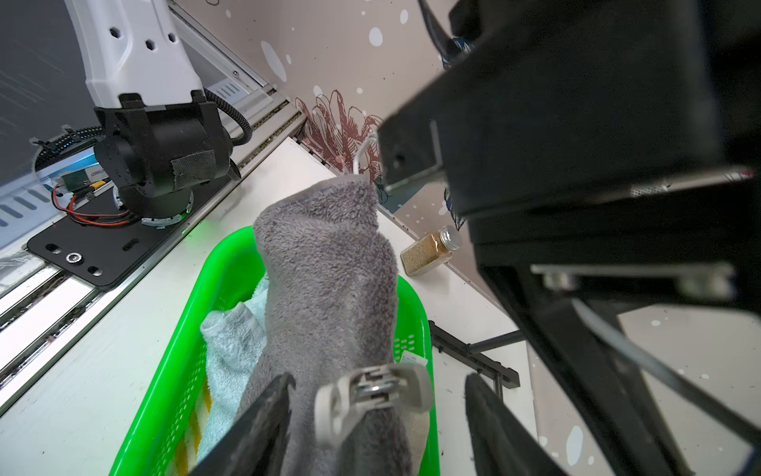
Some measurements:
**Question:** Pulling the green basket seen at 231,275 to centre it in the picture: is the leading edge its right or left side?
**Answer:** right

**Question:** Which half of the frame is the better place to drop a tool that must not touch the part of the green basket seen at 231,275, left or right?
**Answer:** right

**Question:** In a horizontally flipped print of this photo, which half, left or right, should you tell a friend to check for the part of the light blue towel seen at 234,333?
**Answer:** right

